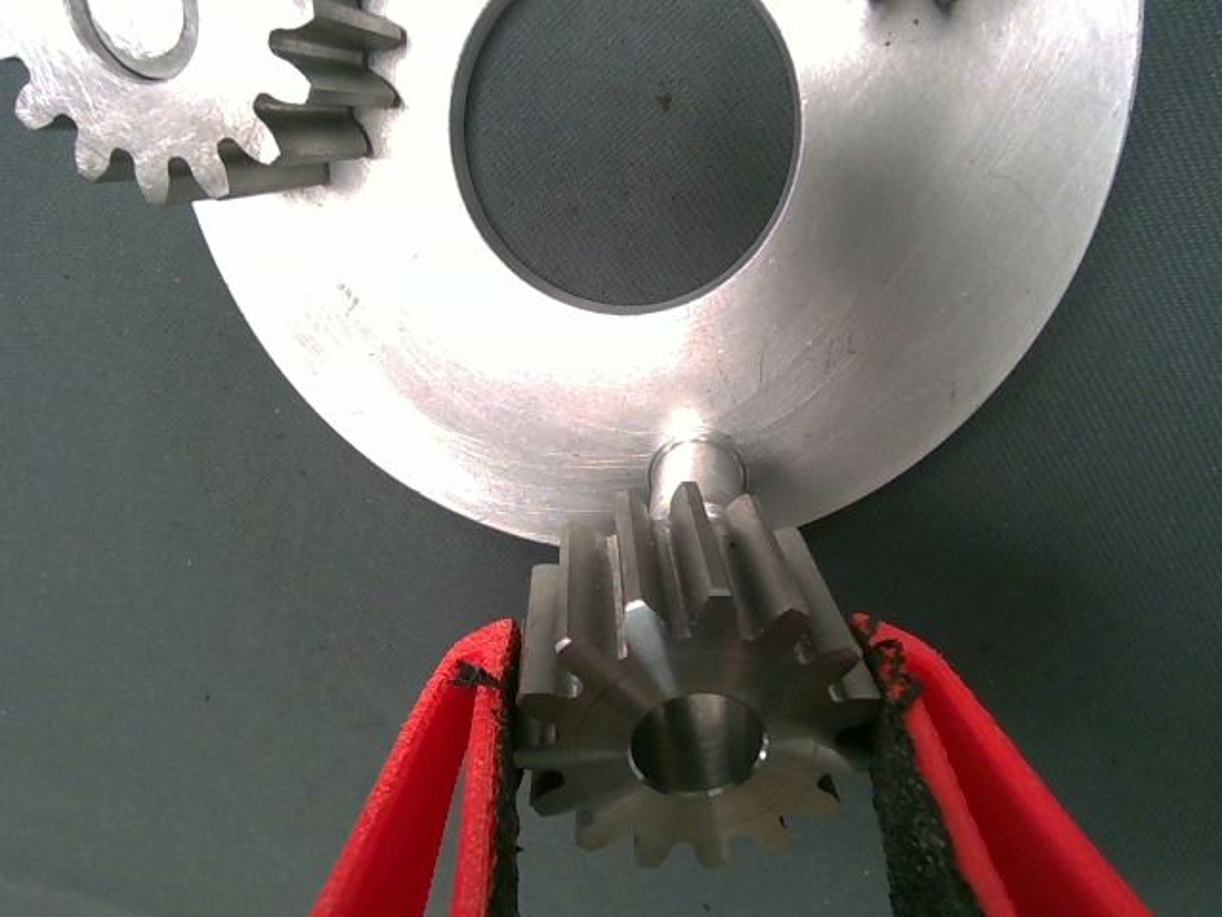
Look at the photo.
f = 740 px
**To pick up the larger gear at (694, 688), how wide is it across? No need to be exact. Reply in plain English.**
Around 4cm, I'd say.

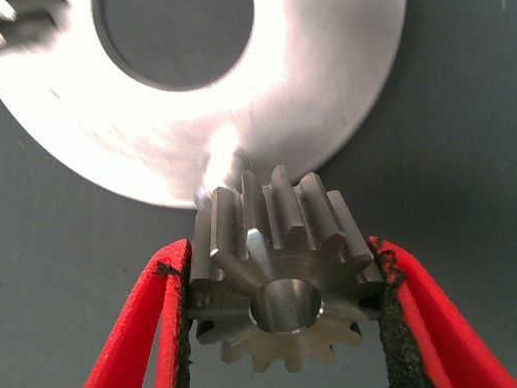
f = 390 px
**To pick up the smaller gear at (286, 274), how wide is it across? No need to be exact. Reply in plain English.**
Around 4cm, I'd say.

